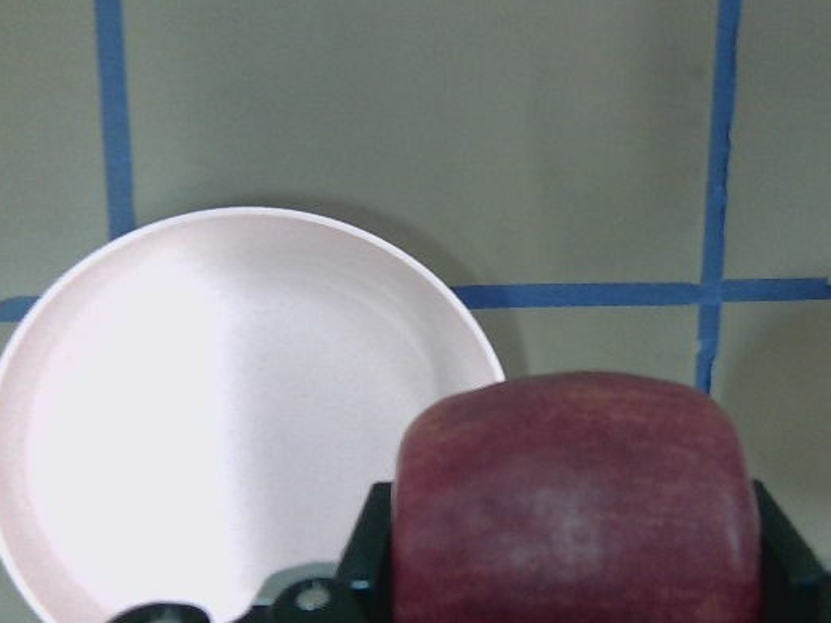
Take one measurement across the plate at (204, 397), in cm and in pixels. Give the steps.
Physical size ≈ 18.8 cm
Edge pixels: (22, 594), (378, 239)
Size in the image = √((378 − 22)² + (594 − 239)²) = 503 px
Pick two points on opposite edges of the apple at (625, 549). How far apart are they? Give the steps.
Physical size ≈ 6.0 cm
Edge pixels: (393, 549), (758, 549)
Size in the image = 758 − 393 = 365 px
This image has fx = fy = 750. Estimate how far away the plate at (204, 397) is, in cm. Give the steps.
Distance from the camera = focal length × physical size ÷ size in the image = 750 × 18.8 ÷ 503 = 28.0 cm
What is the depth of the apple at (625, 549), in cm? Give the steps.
Distance from the camera = focal length × physical size ÷ size in the image = 750 × 6.0 ÷ 365 = 12.3 cm
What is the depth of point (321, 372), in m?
0.303
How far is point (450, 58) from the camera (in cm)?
29.3
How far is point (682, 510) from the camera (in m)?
0.121
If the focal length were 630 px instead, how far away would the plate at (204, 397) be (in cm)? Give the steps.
Distance from the camera = focal length × physical size ÷ size in the image = 630 × 18.8 ÷ 503 = 23.5 cm
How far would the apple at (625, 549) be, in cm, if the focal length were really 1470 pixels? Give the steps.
Distance from the camera = focal length × physical size ÷ size in the image = 1470 × 6.0 ÷ 365 = 24.2 cm
